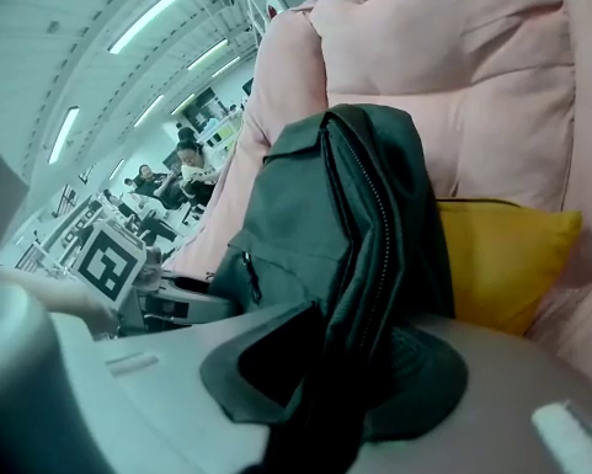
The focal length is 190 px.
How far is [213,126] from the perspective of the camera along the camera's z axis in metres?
2.034

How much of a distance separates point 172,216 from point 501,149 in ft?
11.415

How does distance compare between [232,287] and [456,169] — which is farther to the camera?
[232,287]

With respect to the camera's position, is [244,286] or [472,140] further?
[244,286]

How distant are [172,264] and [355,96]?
1.427 feet

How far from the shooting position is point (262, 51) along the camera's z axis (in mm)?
267

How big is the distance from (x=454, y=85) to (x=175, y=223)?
3390 millimetres

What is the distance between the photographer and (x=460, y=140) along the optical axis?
131 mm

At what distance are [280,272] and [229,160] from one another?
0.293 metres

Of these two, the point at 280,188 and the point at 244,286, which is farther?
the point at 244,286

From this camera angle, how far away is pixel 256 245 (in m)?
0.221

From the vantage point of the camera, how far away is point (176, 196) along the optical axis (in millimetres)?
2454

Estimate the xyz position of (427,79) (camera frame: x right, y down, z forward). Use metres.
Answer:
(0.145, -0.180, 0.132)

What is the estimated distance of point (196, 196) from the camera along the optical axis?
5.895 ft

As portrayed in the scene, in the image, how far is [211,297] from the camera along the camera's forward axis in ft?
0.722

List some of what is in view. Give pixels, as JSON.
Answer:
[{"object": "yellow cushion", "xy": [505, 254]}]

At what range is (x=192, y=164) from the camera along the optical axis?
61.75 inches

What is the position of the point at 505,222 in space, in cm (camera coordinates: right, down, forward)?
(14.5, -0.5, 8.0)
